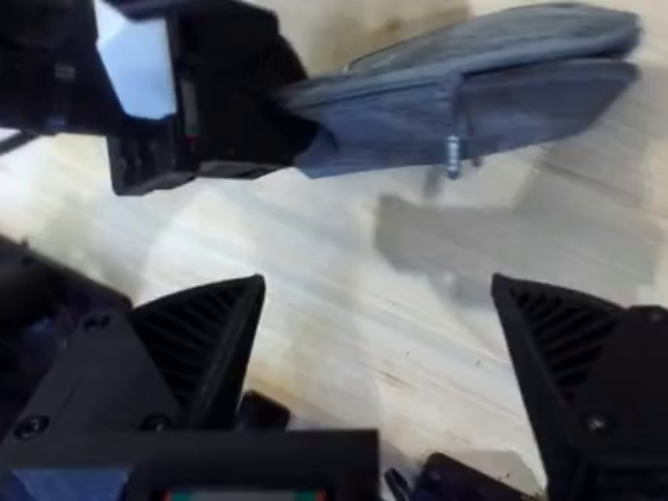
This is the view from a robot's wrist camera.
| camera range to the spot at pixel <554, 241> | 34.7 cm. |
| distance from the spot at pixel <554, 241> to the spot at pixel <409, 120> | 14.7 cm. |
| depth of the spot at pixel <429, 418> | 41.8 cm. |
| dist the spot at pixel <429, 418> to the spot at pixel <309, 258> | 16.5 cm. |
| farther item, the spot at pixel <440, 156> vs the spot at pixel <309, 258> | The spot at pixel <309, 258>. |
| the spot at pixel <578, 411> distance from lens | 11.0 cm. |
